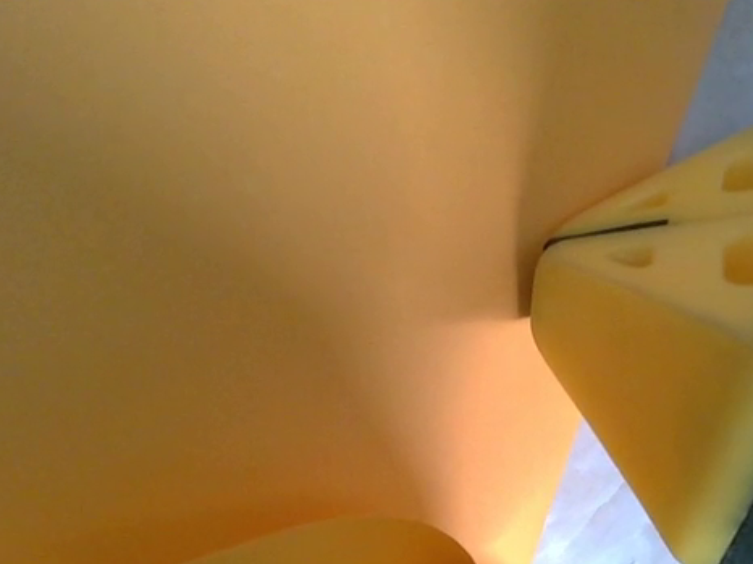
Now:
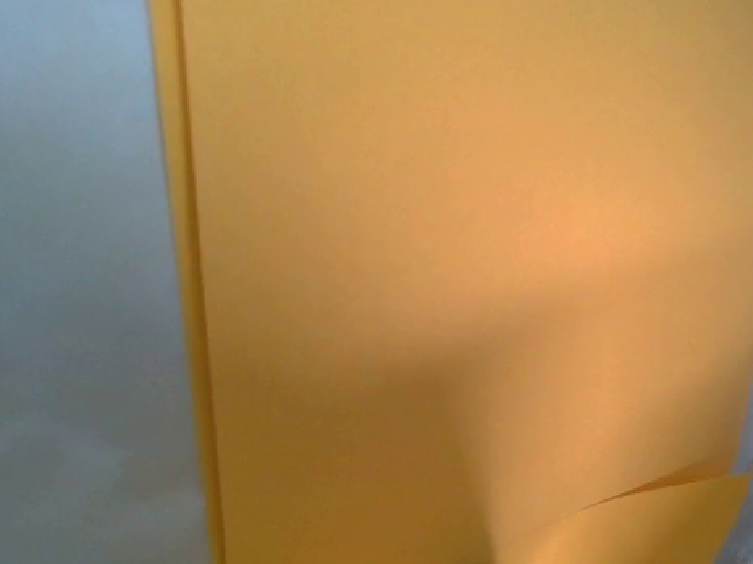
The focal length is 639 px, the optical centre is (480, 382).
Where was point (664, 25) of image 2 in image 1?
out of view
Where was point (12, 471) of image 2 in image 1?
out of view
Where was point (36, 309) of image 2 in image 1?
out of view
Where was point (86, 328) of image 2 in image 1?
out of view
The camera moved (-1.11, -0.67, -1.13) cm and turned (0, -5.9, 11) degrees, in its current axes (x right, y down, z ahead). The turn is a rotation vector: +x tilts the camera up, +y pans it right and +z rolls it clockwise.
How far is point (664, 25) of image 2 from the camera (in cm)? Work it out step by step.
Match in image 1: out of view, so can't triangulate
Depth by eye ≈ 8.0 cm
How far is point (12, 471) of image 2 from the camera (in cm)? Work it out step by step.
Match in image 1: out of view, so can't triangulate
Depth by eye ≈ 5.0 cm
